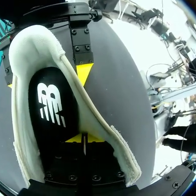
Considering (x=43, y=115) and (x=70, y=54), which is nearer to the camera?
(x=43, y=115)

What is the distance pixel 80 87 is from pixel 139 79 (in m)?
0.17

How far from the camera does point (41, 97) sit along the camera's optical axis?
0.299 feet

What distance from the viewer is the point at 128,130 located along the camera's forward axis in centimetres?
15.4

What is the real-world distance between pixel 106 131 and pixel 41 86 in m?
0.10

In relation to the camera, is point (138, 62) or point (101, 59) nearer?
point (101, 59)

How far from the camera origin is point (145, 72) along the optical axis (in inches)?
30.39

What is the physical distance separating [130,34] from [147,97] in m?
1.55

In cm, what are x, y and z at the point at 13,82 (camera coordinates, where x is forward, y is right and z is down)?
(5.2, -8.1, -1.6)

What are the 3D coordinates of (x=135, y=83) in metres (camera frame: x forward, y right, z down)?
(0.185, 0.087, -0.033)

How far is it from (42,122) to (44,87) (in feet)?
0.15

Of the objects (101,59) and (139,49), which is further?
(139,49)

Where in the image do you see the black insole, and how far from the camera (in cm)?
(53, 106), 9.8 cm

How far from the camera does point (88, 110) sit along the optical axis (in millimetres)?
92

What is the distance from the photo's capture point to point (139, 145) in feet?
0.50

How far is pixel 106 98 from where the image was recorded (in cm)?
15.8

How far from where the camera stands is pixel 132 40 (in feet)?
3.62

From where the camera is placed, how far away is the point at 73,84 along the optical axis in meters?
0.08
